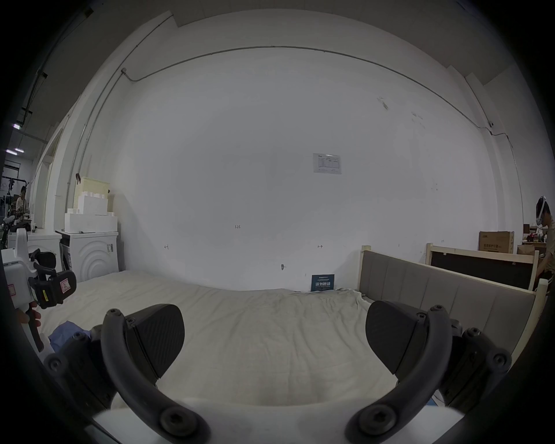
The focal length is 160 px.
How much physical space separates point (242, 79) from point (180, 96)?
700 mm

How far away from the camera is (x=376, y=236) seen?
3.871 ft

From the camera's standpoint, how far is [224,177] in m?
1.19

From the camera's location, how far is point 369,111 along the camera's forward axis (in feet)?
3.98

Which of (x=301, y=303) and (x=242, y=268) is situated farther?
(x=242, y=268)

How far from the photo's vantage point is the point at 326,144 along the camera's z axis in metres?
1.20

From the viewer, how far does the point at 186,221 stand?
3.888 feet

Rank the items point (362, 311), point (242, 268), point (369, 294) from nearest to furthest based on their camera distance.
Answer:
point (362, 311)
point (369, 294)
point (242, 268)

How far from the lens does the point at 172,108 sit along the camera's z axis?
3.985 feet

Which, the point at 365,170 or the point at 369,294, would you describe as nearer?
the point at 369,294

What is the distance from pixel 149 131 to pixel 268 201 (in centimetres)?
153.9

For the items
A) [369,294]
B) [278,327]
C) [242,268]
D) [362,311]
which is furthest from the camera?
[242,268]

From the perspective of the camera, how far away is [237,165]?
3.925 feet

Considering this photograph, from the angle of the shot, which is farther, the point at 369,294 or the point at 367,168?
the point at 367,168

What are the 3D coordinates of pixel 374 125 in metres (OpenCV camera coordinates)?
(0.921, -0.918, 1.209)

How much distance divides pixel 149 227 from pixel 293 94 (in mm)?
1797

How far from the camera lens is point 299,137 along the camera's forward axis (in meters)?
1.20

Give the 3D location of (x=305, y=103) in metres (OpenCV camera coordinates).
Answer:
(0.252, -1.066, 1.212)

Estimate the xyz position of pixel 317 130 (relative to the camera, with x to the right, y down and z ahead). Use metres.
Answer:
(0.332, -0.762, 1.205)

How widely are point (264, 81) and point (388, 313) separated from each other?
1.86 m

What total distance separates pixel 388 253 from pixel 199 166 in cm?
173.0

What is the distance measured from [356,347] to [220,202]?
3.977 ft

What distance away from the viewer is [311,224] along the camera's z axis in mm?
1184
